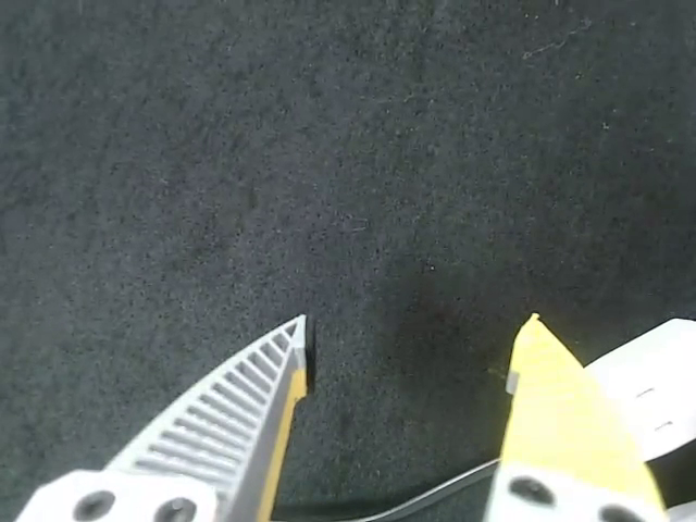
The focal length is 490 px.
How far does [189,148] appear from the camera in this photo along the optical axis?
17.4 centimetres

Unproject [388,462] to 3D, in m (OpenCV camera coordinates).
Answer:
(0.018, 0.072, 0.173)

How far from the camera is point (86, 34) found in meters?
0.174

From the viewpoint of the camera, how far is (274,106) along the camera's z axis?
173mm

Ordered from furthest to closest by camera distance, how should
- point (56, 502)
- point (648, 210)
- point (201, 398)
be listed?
point (648, 210) > point (201, 398) > point (56, 502)

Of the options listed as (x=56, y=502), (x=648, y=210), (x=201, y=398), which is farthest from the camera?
(x=648, y=210)

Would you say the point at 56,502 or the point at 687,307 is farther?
the point at 687,307

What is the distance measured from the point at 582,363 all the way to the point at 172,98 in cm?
16.9

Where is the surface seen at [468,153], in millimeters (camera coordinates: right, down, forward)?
(45, -35, 171)

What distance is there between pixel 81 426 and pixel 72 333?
0.110 ft

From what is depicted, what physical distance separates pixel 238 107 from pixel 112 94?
4.5 cm

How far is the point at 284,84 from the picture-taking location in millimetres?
172

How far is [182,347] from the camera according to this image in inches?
6.89

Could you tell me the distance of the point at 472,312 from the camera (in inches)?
6.75

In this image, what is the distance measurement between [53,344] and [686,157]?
9.05 inches

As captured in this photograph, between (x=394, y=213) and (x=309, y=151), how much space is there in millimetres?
37

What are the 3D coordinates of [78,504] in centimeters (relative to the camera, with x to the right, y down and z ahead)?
(-3.6, 3.5, 7.0)

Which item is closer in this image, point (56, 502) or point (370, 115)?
point (56, 502)

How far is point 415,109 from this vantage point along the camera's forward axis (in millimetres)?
171

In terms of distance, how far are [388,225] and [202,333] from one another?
7.6 centimetres

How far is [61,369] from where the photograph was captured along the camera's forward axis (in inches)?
6.96

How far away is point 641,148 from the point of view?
0.169 metres
